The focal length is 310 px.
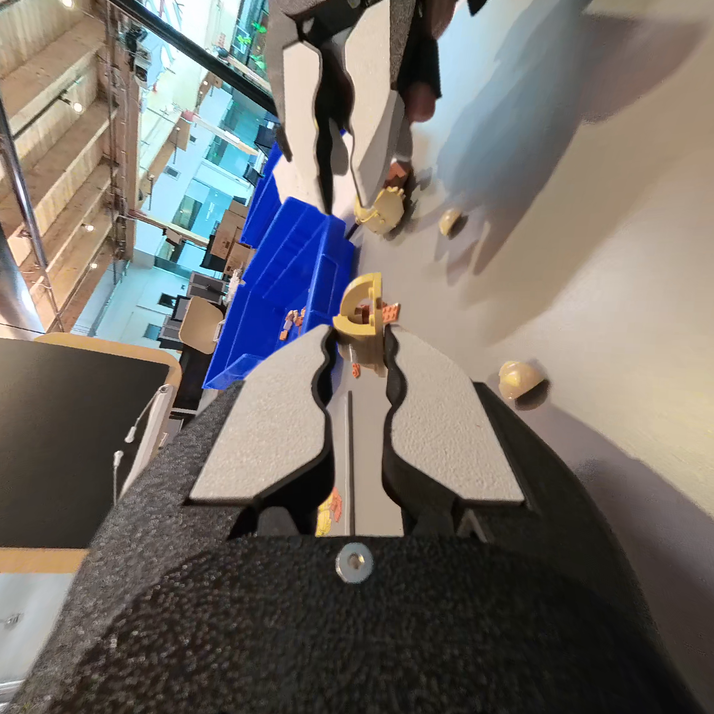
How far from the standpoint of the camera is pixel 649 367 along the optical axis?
0.120m

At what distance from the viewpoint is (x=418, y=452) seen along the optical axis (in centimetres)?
7.2

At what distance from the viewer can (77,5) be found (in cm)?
385.1

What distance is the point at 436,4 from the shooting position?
0.180 meters

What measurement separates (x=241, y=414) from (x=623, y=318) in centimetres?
15.8

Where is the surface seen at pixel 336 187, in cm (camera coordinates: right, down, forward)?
(-2.8, -23.7, 42.7)

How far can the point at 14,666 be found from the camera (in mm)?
4307

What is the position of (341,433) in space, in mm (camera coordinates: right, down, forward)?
(-14, 74, 299)

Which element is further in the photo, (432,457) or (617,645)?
(432,457)

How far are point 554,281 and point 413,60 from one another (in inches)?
5.47

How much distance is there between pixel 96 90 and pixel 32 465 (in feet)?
23.085

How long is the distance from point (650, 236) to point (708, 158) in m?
0.033

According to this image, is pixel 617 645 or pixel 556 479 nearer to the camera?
pixel 617 645

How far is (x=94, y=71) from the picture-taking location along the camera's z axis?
14.805 feet

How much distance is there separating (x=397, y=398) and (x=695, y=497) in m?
0.105

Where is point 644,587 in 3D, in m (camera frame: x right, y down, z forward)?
(0.098, 0.079, 0.104)

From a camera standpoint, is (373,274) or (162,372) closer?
(373,274)

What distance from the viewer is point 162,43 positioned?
4.486 meters

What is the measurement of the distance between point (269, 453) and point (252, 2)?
7.002m

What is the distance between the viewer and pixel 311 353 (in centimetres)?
10.6

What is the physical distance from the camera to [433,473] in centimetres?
6.7

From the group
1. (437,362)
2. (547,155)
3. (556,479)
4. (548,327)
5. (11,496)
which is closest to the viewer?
(556,479)

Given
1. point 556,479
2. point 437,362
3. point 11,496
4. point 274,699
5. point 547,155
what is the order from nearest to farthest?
1. point 274,699
2. point 556,479
3. point 437,362
4. point 547,155
5. point 11,496
